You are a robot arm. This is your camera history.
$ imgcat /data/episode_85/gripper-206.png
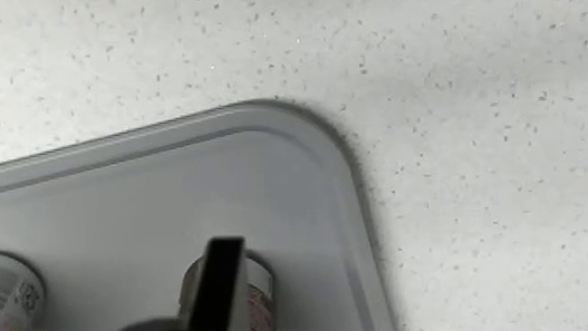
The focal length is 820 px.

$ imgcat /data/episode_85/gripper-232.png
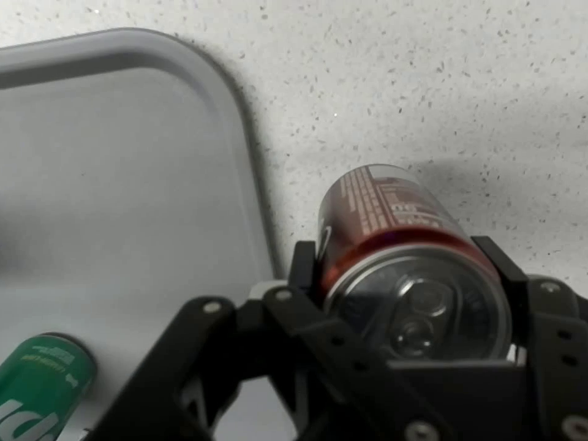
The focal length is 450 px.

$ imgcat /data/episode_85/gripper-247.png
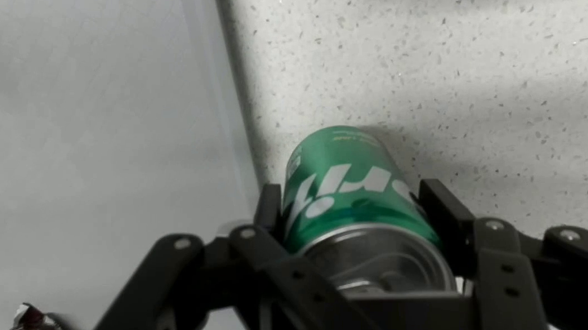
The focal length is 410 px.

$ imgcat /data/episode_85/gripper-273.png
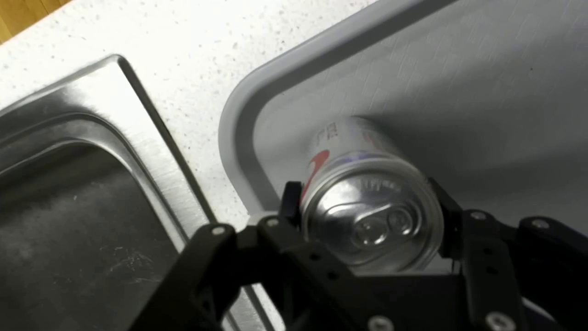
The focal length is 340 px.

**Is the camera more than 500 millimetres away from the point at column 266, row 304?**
no

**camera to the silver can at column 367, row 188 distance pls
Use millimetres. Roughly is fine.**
131 millimetres

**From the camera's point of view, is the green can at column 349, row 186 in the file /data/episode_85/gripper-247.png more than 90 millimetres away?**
yes

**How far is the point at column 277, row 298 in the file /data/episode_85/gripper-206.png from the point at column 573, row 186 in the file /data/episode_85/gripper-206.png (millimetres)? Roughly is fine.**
187 millimetres

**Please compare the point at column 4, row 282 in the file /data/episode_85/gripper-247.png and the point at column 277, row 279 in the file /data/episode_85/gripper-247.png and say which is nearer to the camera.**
the point at column 277, row 279 in the file /data/episode_85/gripper-247.png

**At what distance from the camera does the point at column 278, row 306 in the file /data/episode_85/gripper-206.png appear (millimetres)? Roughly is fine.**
500 millimetres

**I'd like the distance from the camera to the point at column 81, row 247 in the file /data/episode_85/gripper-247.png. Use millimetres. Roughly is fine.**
251 millimetres

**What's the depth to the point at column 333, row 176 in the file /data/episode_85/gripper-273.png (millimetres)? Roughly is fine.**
133 millimetres

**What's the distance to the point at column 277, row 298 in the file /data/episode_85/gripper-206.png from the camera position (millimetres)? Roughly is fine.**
497 millimetres

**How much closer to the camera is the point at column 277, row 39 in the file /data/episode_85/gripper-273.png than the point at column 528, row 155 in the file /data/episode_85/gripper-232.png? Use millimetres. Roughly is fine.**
47 millimetres

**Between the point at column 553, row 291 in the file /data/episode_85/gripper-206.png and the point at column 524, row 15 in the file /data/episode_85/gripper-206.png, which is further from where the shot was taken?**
the point at column 553, row 291 in the file /data/episode_85/gripper-206.png

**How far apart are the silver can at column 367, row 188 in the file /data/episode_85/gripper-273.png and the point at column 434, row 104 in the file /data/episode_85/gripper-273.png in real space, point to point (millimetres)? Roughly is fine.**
108 millimetres

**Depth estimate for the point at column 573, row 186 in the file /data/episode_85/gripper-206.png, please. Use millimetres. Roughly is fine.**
468 millimetres

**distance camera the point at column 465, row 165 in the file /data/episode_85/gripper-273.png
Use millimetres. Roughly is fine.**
218 millimetres

